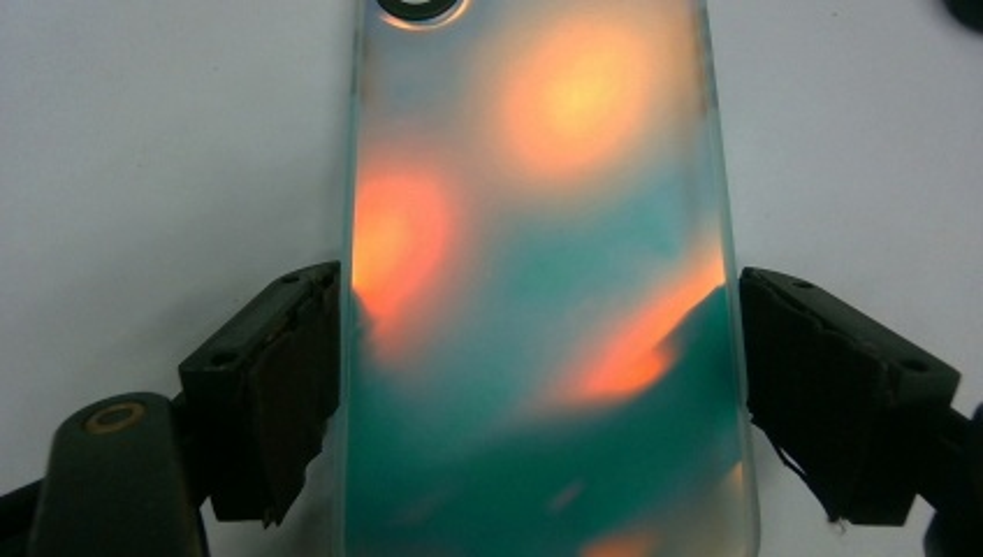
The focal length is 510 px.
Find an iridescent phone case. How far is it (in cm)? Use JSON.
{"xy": [543, 428], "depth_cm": 7.9}
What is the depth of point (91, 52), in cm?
11.2
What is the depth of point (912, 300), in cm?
10.4
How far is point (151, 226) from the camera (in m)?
0.10
